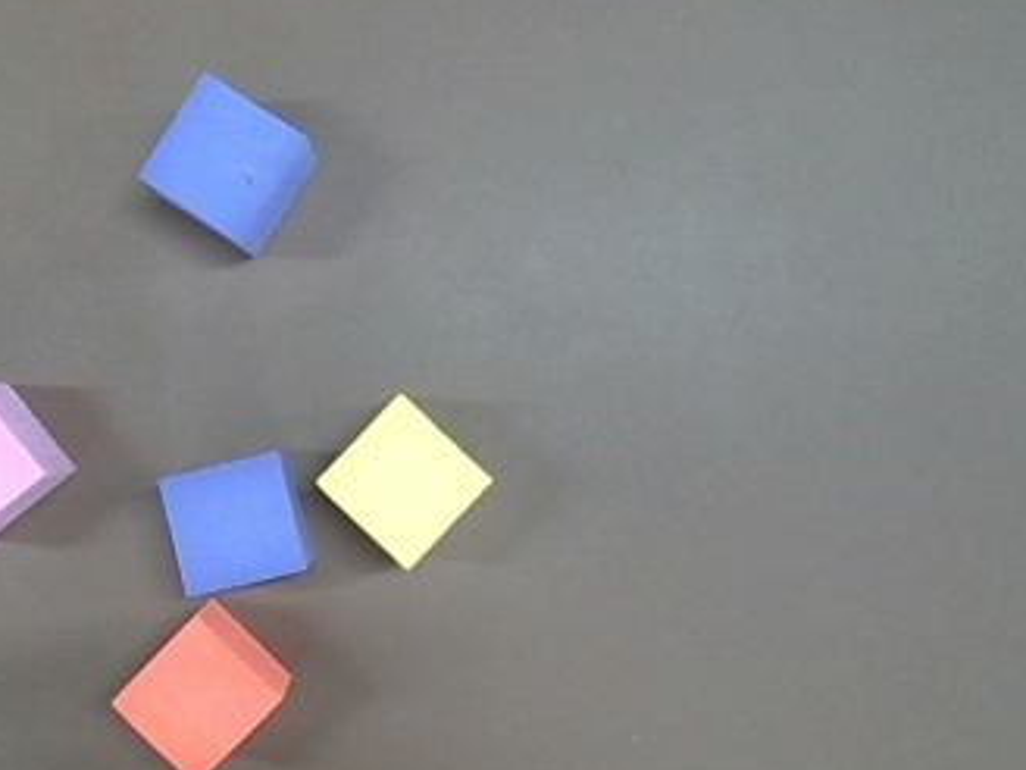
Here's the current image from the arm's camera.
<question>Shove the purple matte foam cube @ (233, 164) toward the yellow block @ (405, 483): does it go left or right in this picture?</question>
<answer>right</answer>
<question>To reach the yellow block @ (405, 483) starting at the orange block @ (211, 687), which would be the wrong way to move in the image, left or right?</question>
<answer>left</answer>
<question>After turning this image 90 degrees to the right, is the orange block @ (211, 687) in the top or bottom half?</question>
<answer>top</answer>
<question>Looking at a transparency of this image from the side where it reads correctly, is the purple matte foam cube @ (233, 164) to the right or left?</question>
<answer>left</answer>
